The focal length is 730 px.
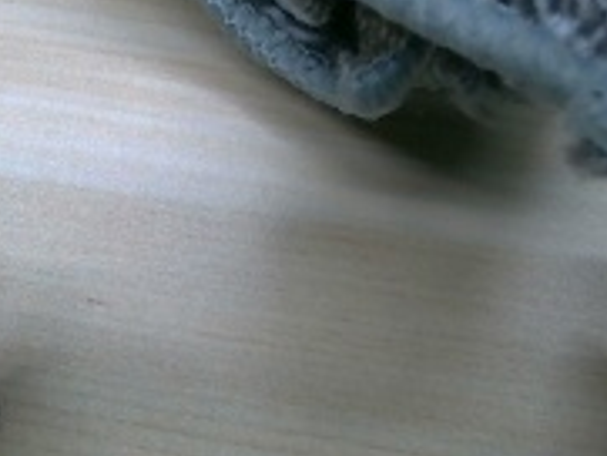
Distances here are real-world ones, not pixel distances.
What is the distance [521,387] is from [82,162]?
0.242ft

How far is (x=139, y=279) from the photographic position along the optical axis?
106mm

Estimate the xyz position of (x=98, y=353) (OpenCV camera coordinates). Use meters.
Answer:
(-0.029, 0.018, 0.100)

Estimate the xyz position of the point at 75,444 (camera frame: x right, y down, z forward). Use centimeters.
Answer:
(-3.0, 2.9, 9.5)

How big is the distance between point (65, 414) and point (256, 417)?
2.6 cm

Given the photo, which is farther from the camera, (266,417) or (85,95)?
(85,95)

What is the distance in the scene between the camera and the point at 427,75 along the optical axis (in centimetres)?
9.1

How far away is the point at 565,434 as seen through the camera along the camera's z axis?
0.331 ft

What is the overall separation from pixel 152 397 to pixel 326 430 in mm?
24

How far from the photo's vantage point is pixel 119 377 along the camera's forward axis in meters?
0.099

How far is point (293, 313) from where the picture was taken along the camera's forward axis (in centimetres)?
10.6

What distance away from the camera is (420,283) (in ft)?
0.359

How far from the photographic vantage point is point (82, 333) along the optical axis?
101mm

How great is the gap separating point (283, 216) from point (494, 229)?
0.107 ft

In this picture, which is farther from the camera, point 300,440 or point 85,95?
point 85,95

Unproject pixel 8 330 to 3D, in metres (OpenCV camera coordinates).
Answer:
(-0.042, 0.015, 0.101)

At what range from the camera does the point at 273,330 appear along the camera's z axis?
10.4 centimetres

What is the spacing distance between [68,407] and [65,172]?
37 millimetres

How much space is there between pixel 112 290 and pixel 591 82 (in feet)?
0.235

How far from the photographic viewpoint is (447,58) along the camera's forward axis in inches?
3.32
